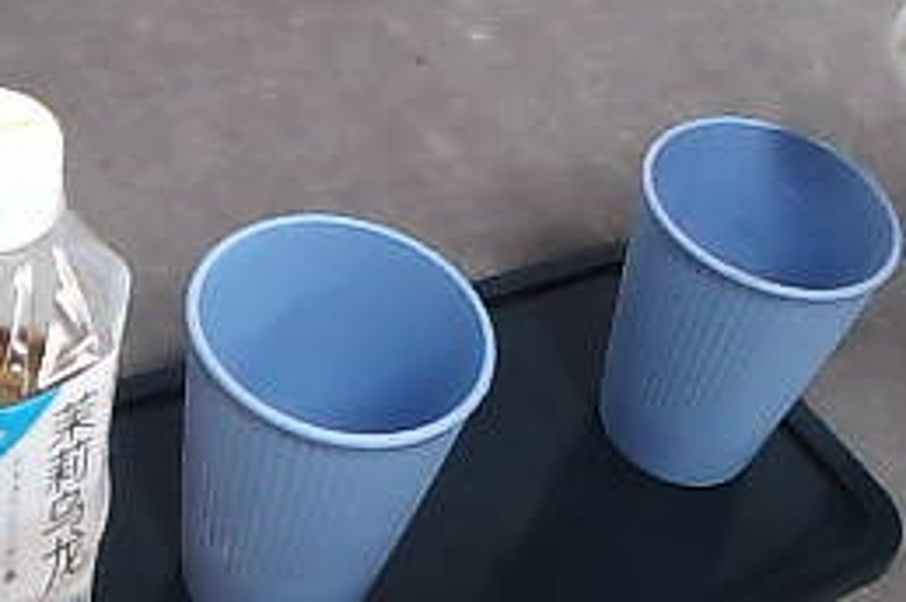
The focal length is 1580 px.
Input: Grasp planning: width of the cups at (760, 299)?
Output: About 7.5 centimetres, judging by the image.
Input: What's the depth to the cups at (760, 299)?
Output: The depth is 47.5 centimetres.
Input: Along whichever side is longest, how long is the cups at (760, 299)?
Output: 12.3 centimetres or so.
